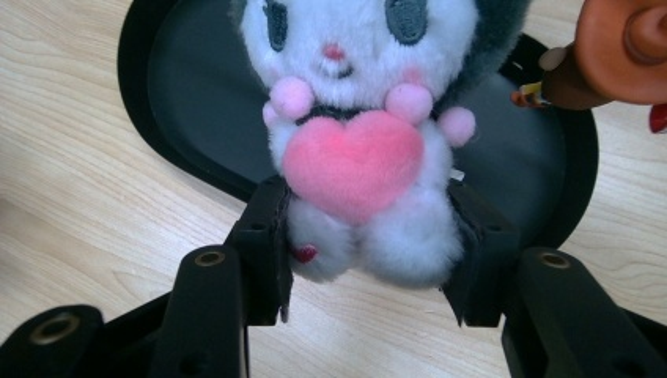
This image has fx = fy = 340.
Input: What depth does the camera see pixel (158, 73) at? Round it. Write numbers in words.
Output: twenty-four centimetres
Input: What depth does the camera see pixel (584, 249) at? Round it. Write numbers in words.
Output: twenty-one centimetres
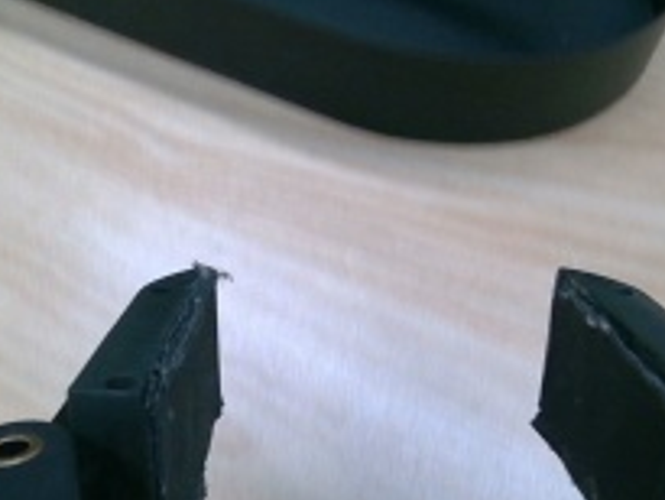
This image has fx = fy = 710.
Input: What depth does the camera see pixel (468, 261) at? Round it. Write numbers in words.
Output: seventeen centimetres
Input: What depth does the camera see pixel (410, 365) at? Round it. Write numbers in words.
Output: sixteen centimetres
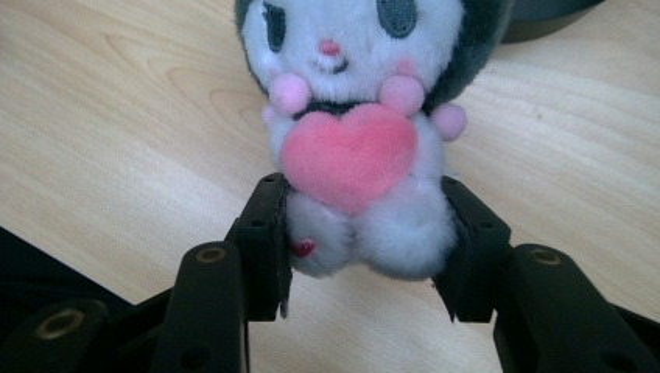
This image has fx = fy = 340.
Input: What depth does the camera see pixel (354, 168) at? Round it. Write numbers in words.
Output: seven centimetres
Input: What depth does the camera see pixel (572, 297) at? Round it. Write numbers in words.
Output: six centimetres
